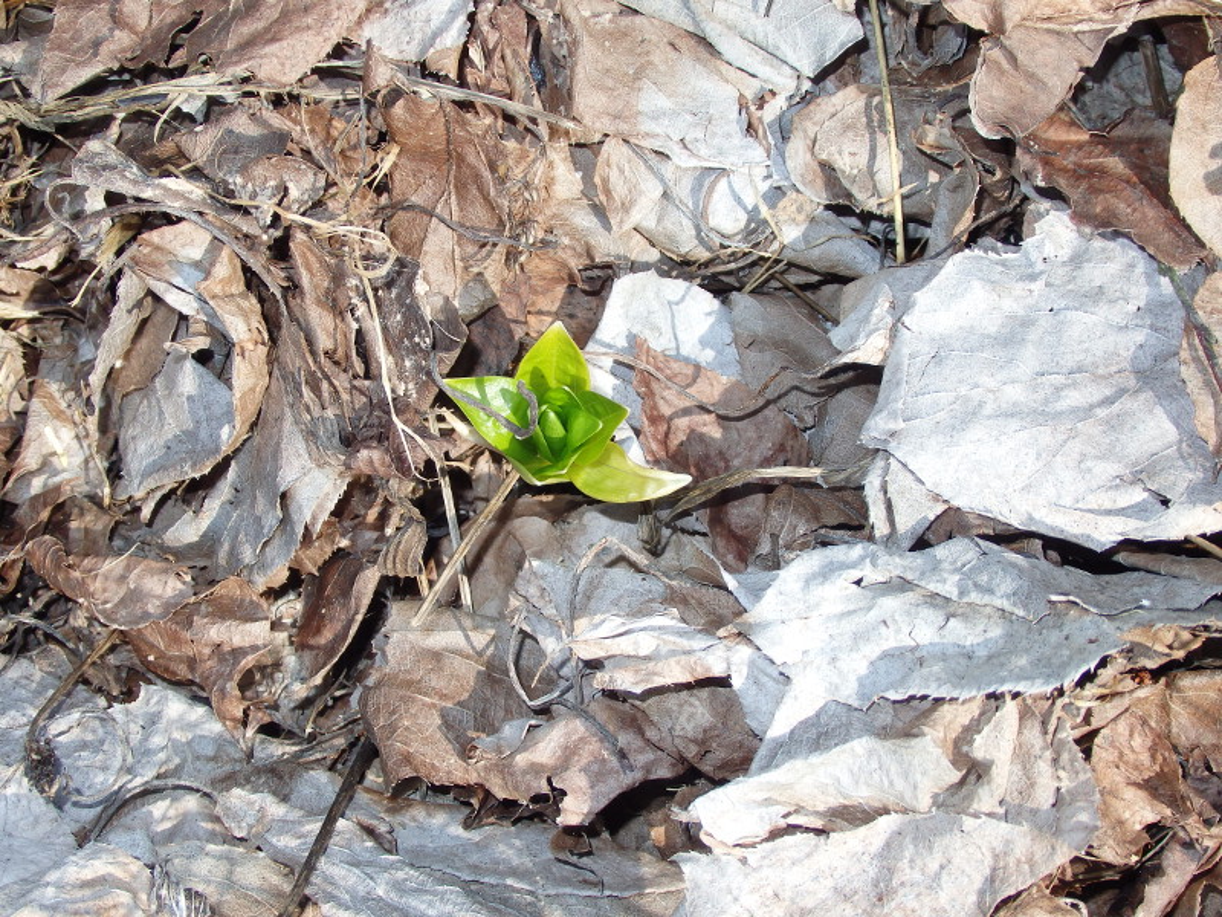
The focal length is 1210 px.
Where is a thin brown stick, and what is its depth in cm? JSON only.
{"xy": [49, 708], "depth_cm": 24.0}
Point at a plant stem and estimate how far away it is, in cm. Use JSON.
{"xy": [465, 547], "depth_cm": 23.9}
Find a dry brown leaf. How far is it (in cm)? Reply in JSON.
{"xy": [184, 382], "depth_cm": 24.3}
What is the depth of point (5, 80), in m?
0.256
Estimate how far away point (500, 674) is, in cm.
23.3
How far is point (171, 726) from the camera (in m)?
0.241
